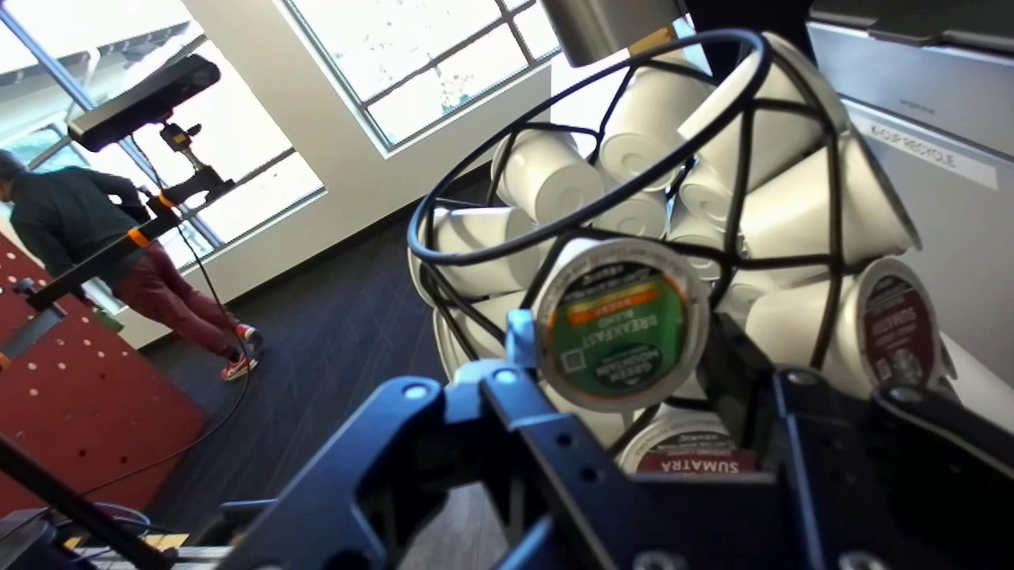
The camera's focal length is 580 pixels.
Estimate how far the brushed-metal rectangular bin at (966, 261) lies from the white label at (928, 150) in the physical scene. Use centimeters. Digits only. 6.5
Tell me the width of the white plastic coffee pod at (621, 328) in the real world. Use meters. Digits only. 0.047
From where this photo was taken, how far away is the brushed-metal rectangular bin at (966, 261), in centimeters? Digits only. 30.3
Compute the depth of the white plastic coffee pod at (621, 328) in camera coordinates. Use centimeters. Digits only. 15.9
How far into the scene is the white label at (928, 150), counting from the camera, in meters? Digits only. 0.286
